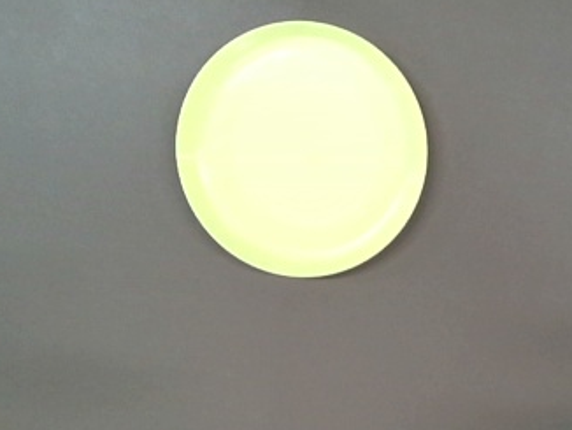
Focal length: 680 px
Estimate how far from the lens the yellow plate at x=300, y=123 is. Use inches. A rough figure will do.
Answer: approximately 20 in
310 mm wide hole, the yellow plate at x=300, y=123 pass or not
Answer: yes
